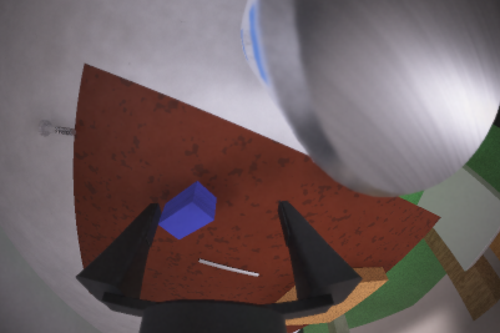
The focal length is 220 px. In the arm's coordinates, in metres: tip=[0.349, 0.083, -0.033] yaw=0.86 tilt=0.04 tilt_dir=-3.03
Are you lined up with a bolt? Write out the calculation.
Bolt: pixel (46, 129)
Spot straight below the gripper: (220, 181)
Error right in the picture ≈ -0.146 m
Error up in the picture ≈ 0.051 m
Picture right, in the arm's axes = (cos(yaw), sin(yaw)) = (cos(0.86), sin(0.86)) = (0.652, 0.758)
Picture up, in the arm's axes = (-sin(yaw), cos(yaw)) = (-0.758, 0.652)
Move = error right × picture right + error up × picture up = -0.146 × (0.652, 0.758) + 0.051 × (-0.758, 0.652) = (-0.134, -0.077) m
Goal = tip + move = (0.349, 0.083) + (-0.134, -0.077) = (0.215, 0.006) m
Distance to move = √((-0.134)² + (-0.077)²) = 0.155 m
Lined up (within 0.02 m)? 0.155 ≥ 0.02, so no
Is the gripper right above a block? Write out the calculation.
Block: pixel (188, 211)
Spot straight below the gripper: (220, 181)
Error right in the picture ≈ -0.021 m
Error up in the picture ≈ -0.009 m
Picture right, in the arm's axes = (cos(yaw), sin(yaw)) = (cos(0.86), sin(0.86)) = (0.652, 0.758)
Picture up, in the arm's axes = (-sin(yaw), cos(yaw)) = (-0.758, 0.652)
Move = error right × picture right + error up × picture up = -0.021 × (0.652, 0.758) + (-0.009) × (-0.758, 0.652) = (-0.007, -0.022) m
Goal = tip + move = (0.349, 0.083) + (-0.007, -0.022) = (0.342, 0.061) m
Distance to move = √((-0.007)² + (-0.022)²) = 0.023 m
Lined up (within 0.02 m)? 0.023 ≥ 0.02, so no
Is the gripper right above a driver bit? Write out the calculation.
Driver bit: pixel (227, 267)
Spot straight below the gripper: (220, 181)
Error right in the picture ≈ 0.001 m
Error up in the picture ≈ -0.118 m
Picture right, in the arm's axes = (cos(yaw), sin(yaw)) = (cos(0.86), sin(0.86)) = (0.652, 0.758)
Picture up, in the arm's axes = (-sin(yaw), cos(yaw)) = (-0.758, 0.652)
Move = error right × picture right + error up × picture up = 0.001 × (0.652, 0.758) + (-0.118) × (-0.758, 0.652) = (0.090, -0.076) m
Goal = tip + move = (0.349, 0.083) + (0.090, -0.076) = (0.439, 0.007) m
Distance to move = √(0.090² + (-0.076)²) = 0.118 m
Lined up (within 0.02 m)? 0.118 ≥ 0.02, so no
